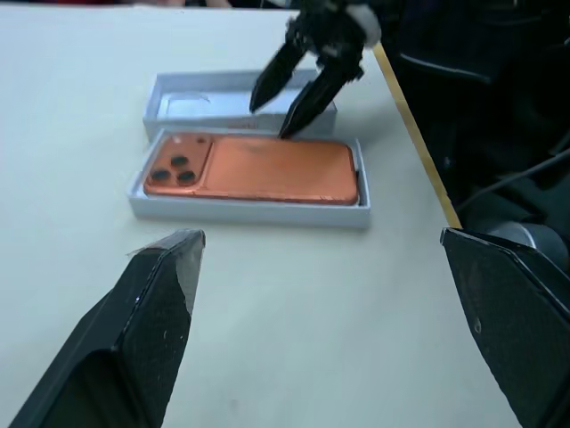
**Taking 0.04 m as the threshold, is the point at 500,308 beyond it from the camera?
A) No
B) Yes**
B)

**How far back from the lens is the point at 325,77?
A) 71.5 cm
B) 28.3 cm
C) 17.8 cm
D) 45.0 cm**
B)

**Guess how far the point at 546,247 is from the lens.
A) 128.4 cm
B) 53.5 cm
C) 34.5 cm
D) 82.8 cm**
C)

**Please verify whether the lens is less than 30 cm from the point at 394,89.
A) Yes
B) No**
B)

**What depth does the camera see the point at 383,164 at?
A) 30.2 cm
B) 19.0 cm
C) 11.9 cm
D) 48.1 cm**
A)

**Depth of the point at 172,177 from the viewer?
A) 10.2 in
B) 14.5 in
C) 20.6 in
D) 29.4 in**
A)

